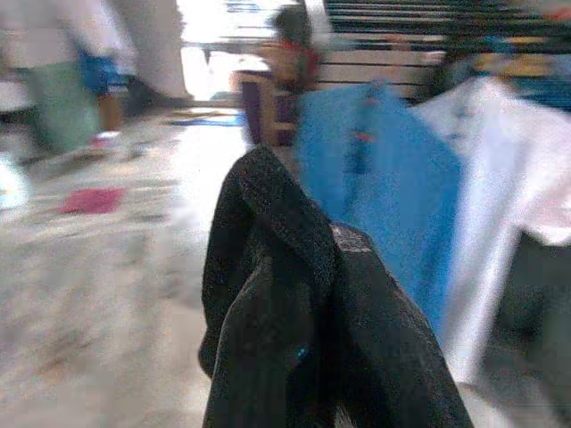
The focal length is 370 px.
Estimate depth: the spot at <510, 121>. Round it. The spot at <510, 121> sits about 62cm away.
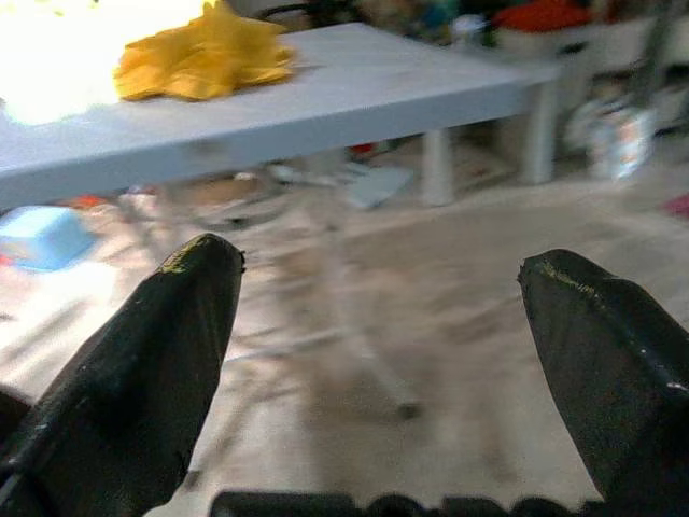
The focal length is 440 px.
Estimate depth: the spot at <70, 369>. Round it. The spot at <70, 369> sits about 8cm away.
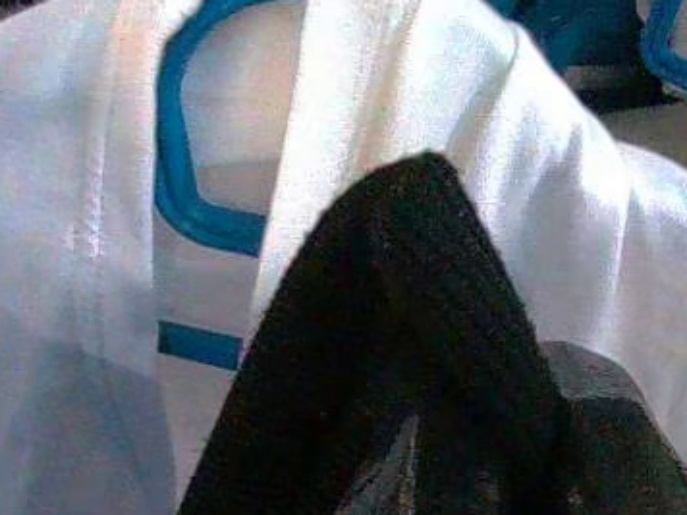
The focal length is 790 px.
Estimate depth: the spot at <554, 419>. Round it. The spot at <554, 419> sits about 7cm away.
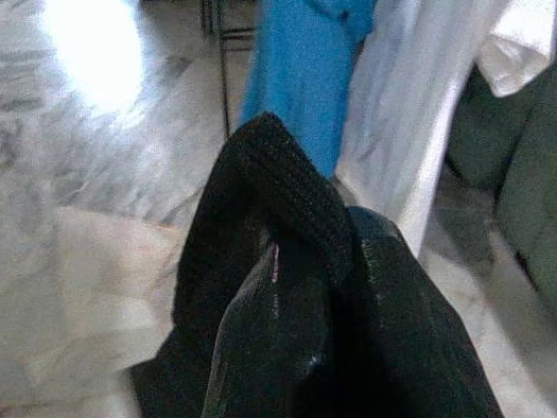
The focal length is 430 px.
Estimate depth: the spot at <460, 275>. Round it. The spot at <460, 275> sits about 98cm away.
